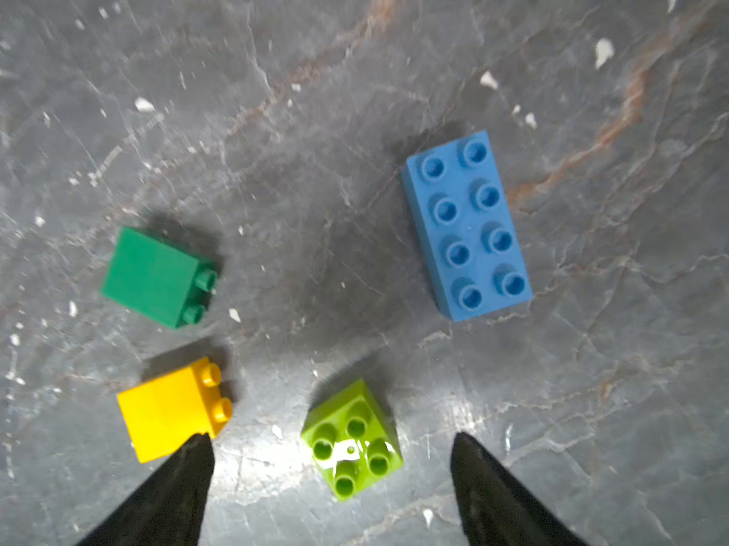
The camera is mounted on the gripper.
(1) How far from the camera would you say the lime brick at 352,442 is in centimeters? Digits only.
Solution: 12.5
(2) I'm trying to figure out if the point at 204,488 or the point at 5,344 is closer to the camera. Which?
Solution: point at 204,488
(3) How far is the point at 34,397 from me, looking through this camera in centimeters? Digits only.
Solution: 14.3
